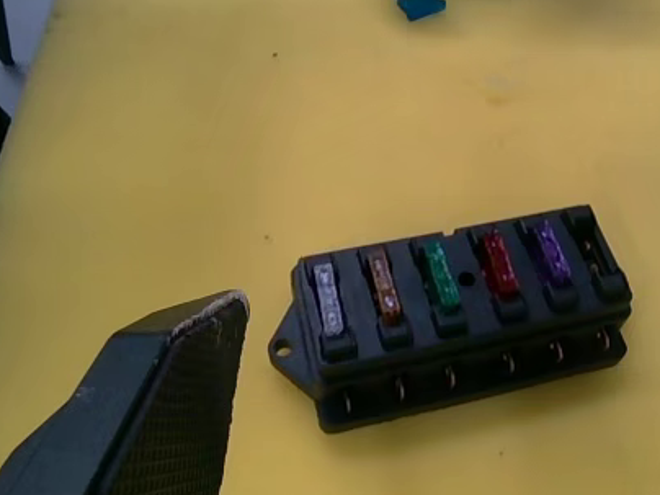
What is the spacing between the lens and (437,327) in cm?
16.6

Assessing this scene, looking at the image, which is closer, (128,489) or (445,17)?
(128,489)

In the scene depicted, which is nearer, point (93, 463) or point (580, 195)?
point (93, 463)

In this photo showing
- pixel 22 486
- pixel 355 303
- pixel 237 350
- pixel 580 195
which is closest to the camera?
pixel 22 486

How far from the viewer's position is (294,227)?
21.9 centimetres

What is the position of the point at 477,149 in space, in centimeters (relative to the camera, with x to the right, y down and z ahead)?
(5.6, -3.7, 23.5)

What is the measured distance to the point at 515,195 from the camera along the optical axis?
22.4 cm

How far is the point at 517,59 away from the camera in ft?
0.854

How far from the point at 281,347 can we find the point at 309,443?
0.097 feet

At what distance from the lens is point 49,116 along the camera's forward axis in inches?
9.98

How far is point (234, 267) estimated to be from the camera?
0.212 m

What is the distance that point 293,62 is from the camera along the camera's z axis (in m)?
0.261

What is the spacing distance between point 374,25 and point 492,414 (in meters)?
0.172

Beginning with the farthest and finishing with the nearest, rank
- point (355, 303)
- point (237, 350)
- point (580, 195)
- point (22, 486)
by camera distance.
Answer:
point (580, 195) → point (355, 303) → point (237, 350) → point (22, 486)

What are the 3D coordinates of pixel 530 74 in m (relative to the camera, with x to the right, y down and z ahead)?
(0.083, -0.072, 0.256)

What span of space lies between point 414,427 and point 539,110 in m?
0.138

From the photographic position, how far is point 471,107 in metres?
0.247

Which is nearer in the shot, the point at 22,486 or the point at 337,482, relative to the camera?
the point at 22,486

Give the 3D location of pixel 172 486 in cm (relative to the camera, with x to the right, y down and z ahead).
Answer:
(-1.8, 2.7, 7.3)

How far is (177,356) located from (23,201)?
0.600 feet

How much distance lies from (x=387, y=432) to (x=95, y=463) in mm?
132

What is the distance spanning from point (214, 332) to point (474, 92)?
0.192 metres

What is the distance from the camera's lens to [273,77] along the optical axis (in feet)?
0.844
